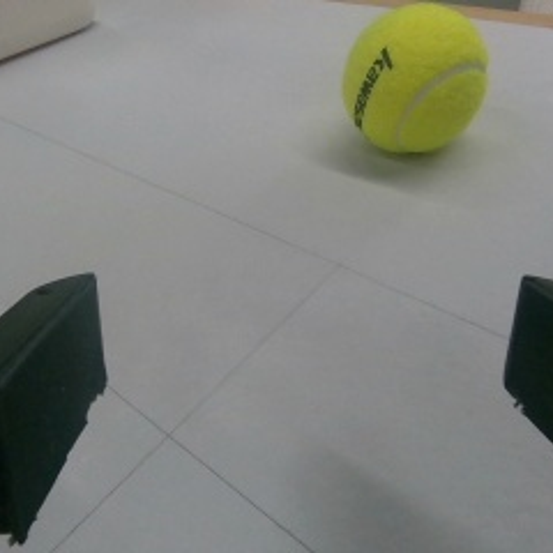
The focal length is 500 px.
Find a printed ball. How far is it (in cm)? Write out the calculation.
Position in the image: (415, 77)
Endpoints: (342, 78), (487, 78)
Size in pixels = 487 - 342 = 145 px
Physical size ≈ 6.4 cm
Depth = focal length · physical size / size in pixels = 500 · 6.4 / 145 = 22.1 cm
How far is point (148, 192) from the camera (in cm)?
25.0
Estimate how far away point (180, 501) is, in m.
0.137
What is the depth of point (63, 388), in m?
0.080
